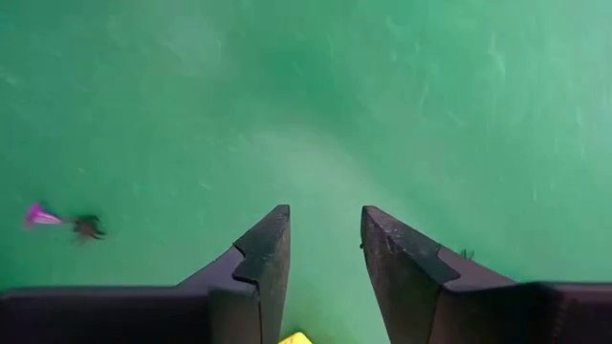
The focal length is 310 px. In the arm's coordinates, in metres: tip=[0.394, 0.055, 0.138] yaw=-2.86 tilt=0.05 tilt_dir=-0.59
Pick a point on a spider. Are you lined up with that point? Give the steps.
Spider: pixel (86, 223)
Where the gripper would land: (324, 138)
Gap right in the picture ≈ -0.196 m
Gap up in the picture ≈ -0.070 m
Picture right, in the arm's axes = (cos(yaw), sin(yaw)) = (cos(-2.86), sin(-2.86)) = (-0.961, -0.278)
Picture up, in the arm's axes = (-sin(yaw), cos(yaw)) = (0.278, -0.961)
Move = gap right × picture right + gap up × picture up = -0.196 × (-0.961, -0.278) + (-0.070) × (0.278, -0.961) = (0.169, 0.122) m
Goal = tip + move = (0.394, 0.055) + (0.169, 0.122) = (0.563, 0.177) m
Distance to move = √(0.169² + 0.122²) = 0.208 m
Lined up (within 0.02 m)? 0.208 ≥ 0.02, so no
